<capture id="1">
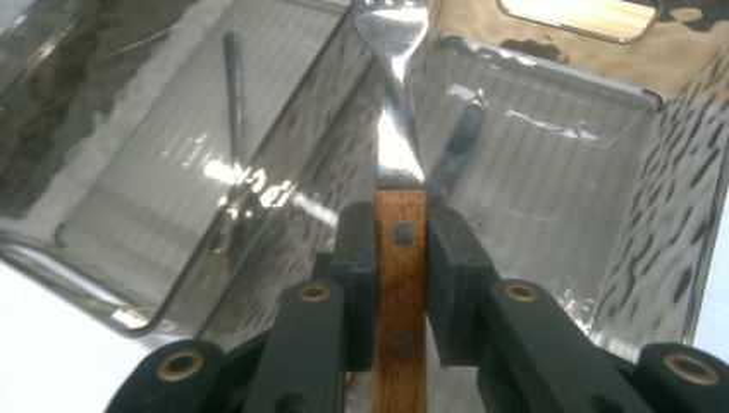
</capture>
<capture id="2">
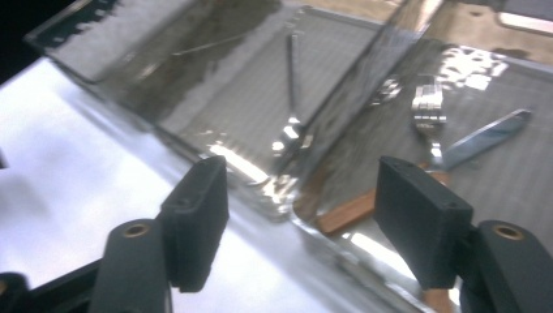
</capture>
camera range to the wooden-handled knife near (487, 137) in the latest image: 9.1 in.
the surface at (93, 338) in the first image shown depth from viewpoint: 8.8 in.
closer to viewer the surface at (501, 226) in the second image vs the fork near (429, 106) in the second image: The surface at (501, 226) in the second image.
